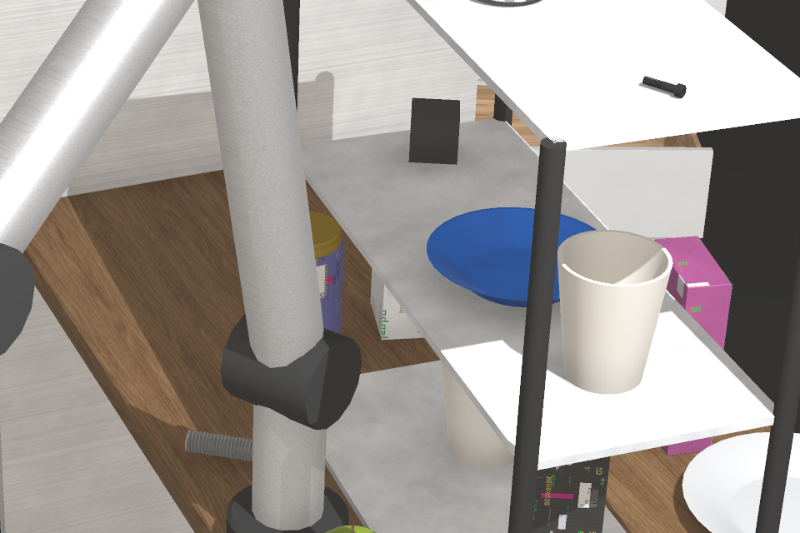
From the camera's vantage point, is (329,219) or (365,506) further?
(329,219)

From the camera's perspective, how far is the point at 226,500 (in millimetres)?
1970

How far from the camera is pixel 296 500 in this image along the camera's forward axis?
6.114 ft

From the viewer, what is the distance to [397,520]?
1944mm

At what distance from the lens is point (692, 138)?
3377mm

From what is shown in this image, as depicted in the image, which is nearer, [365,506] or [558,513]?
[558,513]

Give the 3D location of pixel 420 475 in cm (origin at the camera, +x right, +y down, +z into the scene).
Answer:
(1.8, 18.1, 200.2)

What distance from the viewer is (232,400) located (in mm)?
2104

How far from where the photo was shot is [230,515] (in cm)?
189.5

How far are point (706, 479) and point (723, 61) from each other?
0.53m

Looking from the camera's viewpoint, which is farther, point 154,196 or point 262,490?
point 154,196

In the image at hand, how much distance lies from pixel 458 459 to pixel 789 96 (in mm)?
592

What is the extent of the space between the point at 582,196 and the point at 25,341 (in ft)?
3.49

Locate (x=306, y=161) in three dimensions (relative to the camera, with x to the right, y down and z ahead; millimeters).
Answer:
(-80, -90, 1970)

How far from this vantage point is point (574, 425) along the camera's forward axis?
1.63m

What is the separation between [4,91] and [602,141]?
3.329ft

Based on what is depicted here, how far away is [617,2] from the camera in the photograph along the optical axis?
166.9 centimetres
